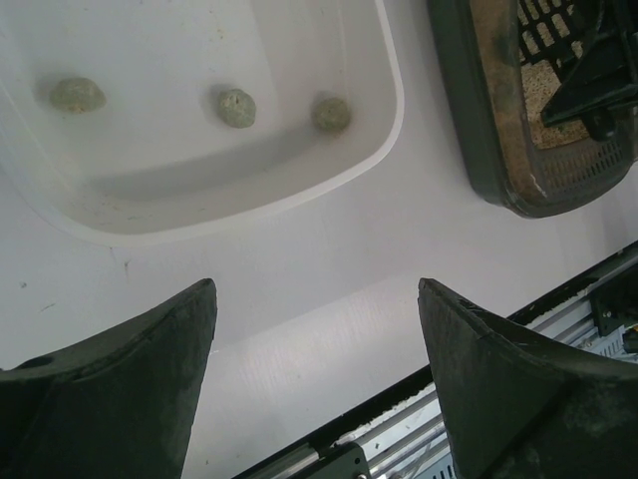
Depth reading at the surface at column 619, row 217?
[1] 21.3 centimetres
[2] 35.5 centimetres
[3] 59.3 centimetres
[3]
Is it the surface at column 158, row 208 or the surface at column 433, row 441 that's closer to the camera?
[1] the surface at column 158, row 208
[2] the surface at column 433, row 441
[1]
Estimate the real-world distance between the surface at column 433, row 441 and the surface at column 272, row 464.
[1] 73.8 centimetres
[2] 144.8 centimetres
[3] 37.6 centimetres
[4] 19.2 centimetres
[4]
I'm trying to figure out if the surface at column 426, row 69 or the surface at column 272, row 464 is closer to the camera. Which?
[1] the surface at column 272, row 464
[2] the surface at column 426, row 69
[1]
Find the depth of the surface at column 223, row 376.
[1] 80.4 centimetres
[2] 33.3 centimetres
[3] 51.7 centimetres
[2]
